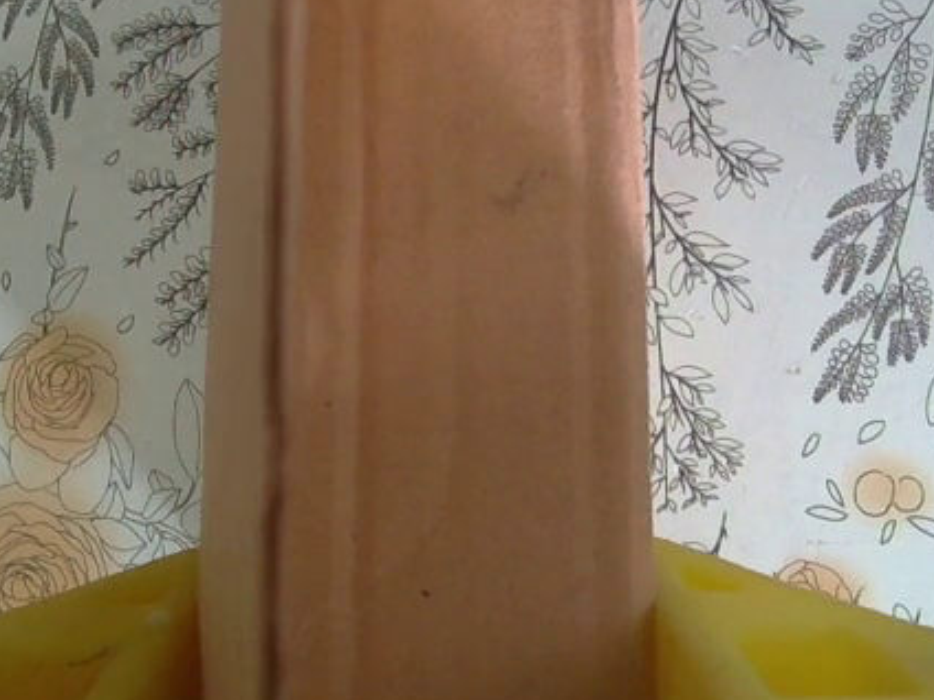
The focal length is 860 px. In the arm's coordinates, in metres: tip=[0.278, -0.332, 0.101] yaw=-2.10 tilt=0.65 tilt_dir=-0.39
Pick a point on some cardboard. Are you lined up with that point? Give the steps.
Cardboard: at (430, 527)
Where the gripper would land if lowered straight down: (422, 588)
Offset right in the image ≈ 0.003 m
Offset up in the image ≈ 0.009 m
Image right, in the arm's axes = (cos(yaw), sin(yaw)) = (cos(-2.10), sin(-2.10)) = (-0.505, -0.863)
Image up, in the arm's axes = (-sin(yaw), cos(yaw)) = (0.863, -0.505)
Move = offset right × image right + offset up × image up = 0.003 × (-0.505, -0.863) + 0.009 × (0.863, -0.505) = (0.006, -0.007) m
Goal = tip + move = (0.278, -0.332) + (0.006, -0.007) = (0.284, -0.339) m
Length of the move = √(0.006² + (-0.007)²) = 0.009 m
Lined up (within 0.02 m)? 0.009 < 0.02, so yes
